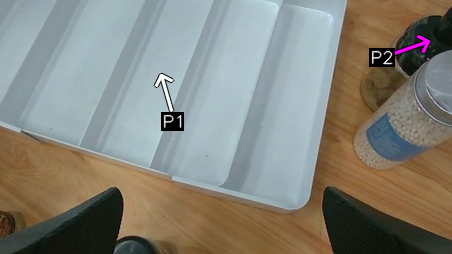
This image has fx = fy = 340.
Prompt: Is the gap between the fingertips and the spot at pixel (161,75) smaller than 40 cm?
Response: yes

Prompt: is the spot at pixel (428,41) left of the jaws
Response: no

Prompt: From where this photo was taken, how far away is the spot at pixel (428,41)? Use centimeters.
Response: roughly 28.7 cm

